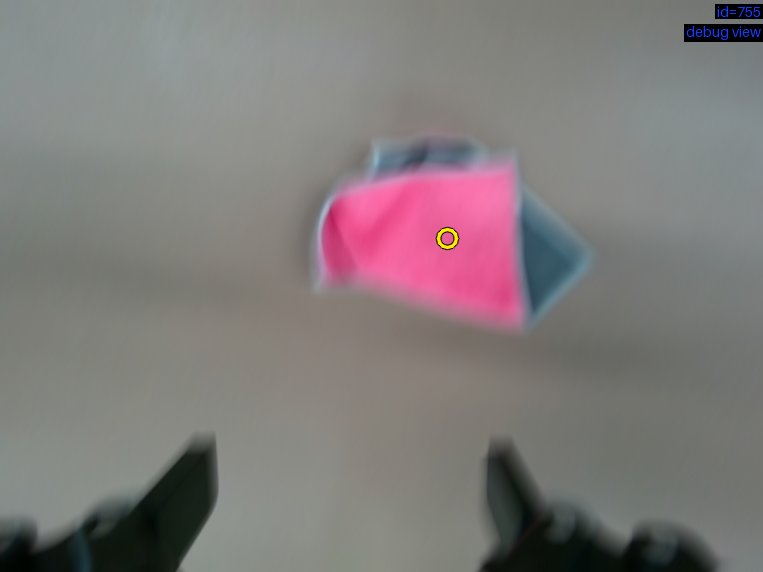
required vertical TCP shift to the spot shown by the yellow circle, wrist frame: Up: 74 mm.
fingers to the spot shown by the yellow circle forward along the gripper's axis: 237 mm.
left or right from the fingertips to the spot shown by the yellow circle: Right.
